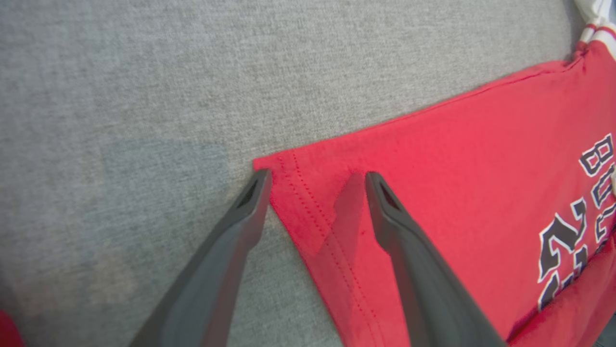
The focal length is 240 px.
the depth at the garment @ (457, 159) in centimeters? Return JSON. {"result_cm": 13.0}
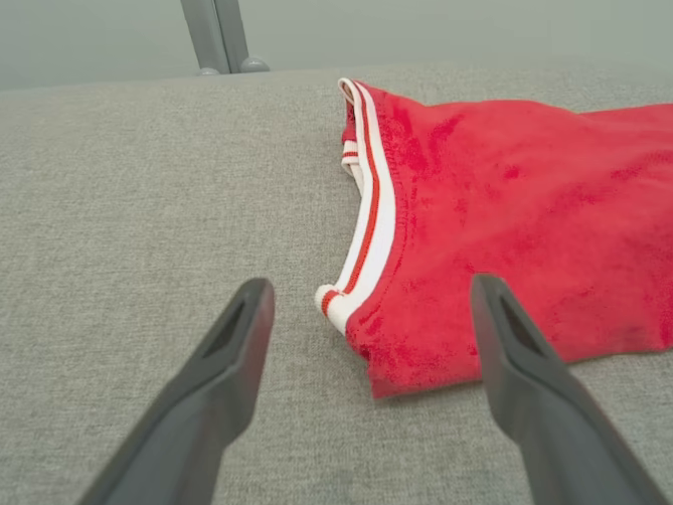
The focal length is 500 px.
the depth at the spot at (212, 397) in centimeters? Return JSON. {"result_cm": 7.6}
